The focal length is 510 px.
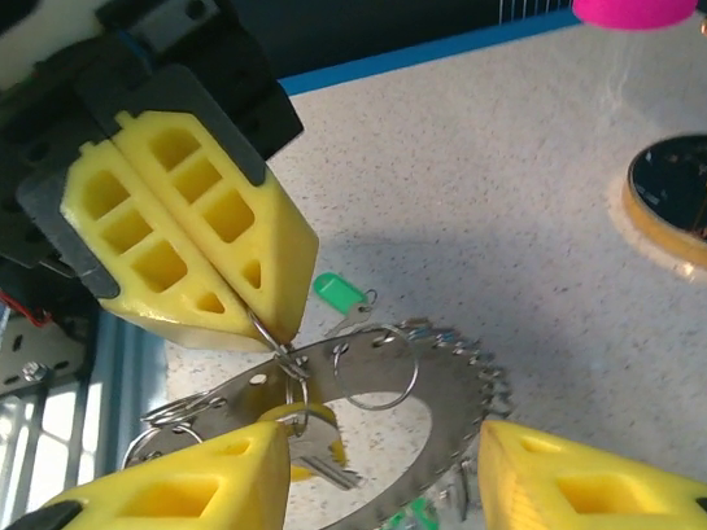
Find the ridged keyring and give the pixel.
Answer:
(458, 390)

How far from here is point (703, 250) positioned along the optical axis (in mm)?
355

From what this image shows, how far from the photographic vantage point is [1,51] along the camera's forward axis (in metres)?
0.129

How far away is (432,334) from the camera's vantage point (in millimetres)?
136

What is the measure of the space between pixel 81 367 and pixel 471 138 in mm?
404

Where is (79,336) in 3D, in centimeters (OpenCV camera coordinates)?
(-20.8, 5.4, 39.3)

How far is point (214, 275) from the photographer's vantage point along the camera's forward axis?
0.391 ft

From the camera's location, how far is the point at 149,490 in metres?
0.072

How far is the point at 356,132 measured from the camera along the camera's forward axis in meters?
0.553

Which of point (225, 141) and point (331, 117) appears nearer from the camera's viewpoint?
point (225, 141)

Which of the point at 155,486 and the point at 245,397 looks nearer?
the point at 155,486

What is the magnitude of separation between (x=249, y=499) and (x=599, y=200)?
17.06 inches

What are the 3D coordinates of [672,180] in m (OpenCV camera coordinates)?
(0.261, -0.069, 0.401)

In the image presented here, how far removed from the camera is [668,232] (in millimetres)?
370

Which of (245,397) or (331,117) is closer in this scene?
(245,397)

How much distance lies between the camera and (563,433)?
298 millimetres

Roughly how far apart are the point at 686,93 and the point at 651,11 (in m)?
0.255

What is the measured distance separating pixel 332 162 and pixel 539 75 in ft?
0.900
